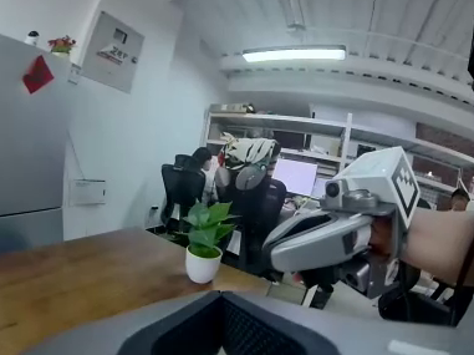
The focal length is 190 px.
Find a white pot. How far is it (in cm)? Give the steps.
Pixel: (200, 270)
Edge pixels: (185, 265), (219, 265)
Span in pixels = 219 − 185 = 34 px
Physical span ≈ 8.8 cm
Depth = focal length × physical span / span in pixels = 190 × 8.8 / 34 = 49.2 cm
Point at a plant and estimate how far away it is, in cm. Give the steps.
Pixel: (208, 228)
Edge pixels: (189, 229), (233, 229)
Span in pixels = 233 − 189 = 44 px
Physical span ≈ 11.6 cm
Depth = focal length × physical span / span in pixels = 190 × 11.6 / 44 = 50.1 cm
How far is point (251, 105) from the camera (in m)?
2.637
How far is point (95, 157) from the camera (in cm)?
135.3
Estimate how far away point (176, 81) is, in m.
2.047
